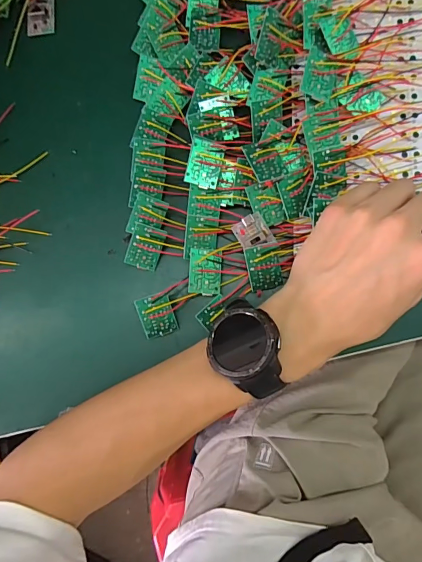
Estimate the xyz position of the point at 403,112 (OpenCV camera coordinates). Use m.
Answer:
(0.153, -0.134, 0.310)

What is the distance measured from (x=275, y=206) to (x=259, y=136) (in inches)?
2.31

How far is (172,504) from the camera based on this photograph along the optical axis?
1.827 feet

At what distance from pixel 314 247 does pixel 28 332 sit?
0.249 metres

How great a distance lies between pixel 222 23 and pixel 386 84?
145 mm

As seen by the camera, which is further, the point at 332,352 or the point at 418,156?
the point at 418,156

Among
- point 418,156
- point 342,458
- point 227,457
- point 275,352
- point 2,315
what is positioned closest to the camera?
point 275,352

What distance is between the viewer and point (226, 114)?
31.9cm

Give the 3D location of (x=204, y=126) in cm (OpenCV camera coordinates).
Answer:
(-0.5, -12.2, 30.7)

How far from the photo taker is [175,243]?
326 mm

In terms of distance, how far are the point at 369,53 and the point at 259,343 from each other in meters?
0.247

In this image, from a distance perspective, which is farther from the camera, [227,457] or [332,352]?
[227,457]

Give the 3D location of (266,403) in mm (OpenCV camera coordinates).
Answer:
(61, 136, 437)

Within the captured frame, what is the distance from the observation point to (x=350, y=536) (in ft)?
1.173

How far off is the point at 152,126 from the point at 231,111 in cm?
6.7

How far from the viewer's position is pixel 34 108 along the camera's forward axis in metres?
0.356

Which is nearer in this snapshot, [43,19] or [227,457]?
[43,19]

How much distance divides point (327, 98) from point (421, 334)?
193mm

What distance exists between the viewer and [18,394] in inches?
13.25

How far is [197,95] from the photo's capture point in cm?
31.7

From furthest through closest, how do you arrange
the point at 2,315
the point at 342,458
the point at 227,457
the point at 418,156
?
the point at 227,457 > the point at 342,458 > the point at 2,315 > the point at 418,156

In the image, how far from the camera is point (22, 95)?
0.359 m

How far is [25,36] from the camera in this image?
1.176ft
